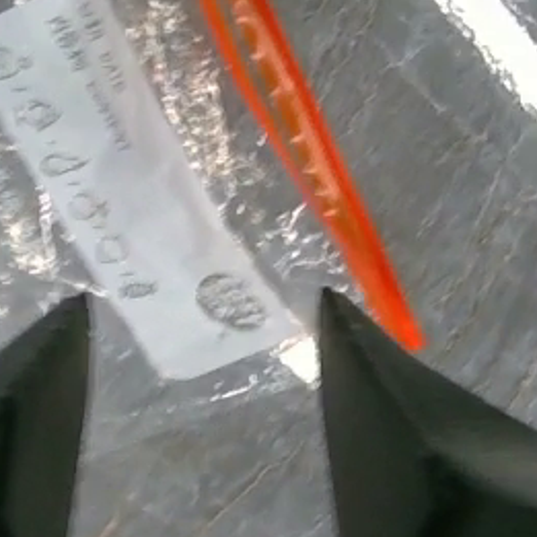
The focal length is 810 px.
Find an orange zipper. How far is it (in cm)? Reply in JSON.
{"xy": [266, 70], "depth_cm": 25.7}
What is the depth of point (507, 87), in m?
0.26
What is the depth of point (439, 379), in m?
0.10
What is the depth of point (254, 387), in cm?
29.2
